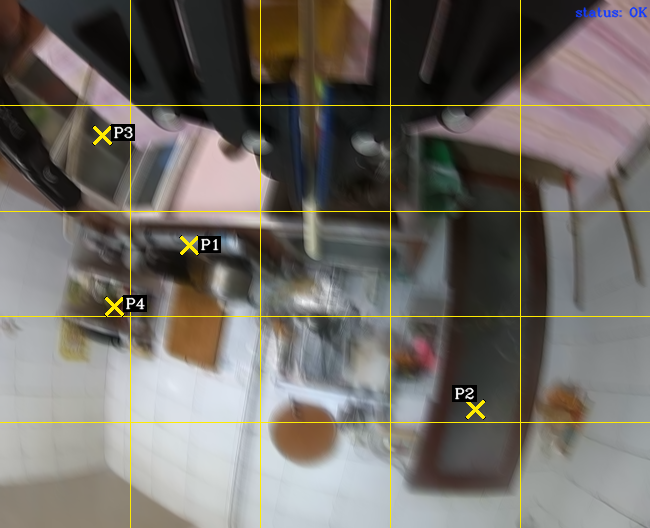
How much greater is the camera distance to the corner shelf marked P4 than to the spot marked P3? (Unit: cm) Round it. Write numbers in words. fifty-three centimetres
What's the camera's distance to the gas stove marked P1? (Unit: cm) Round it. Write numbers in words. one hundred twenty-three centimetres
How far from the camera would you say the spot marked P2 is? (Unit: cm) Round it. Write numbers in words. one hundred twenty-three centimetres
